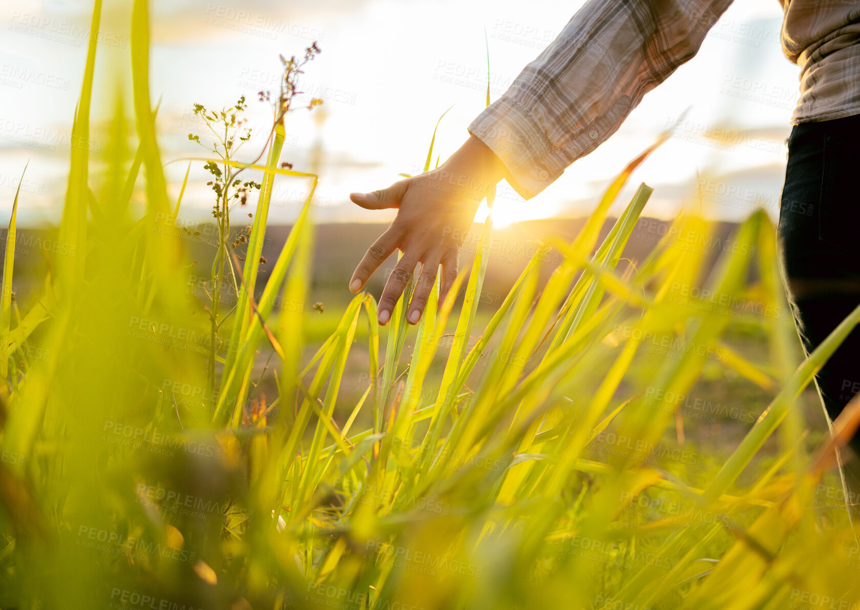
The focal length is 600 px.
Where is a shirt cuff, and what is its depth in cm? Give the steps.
Pixel: (519, 146)
Edge pixels: (487, 106), (549, 185)
Apparent size = √((549 - 487)² + (185 - 106)²) = 100 px
True size ≈ 9.5 cm
Depth = focal length · true size / apparent size = 600 · 9.5 / 100 = 57.0 cm
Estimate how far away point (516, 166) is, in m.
0.58
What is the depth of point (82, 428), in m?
0.26
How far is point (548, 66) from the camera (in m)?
0.57
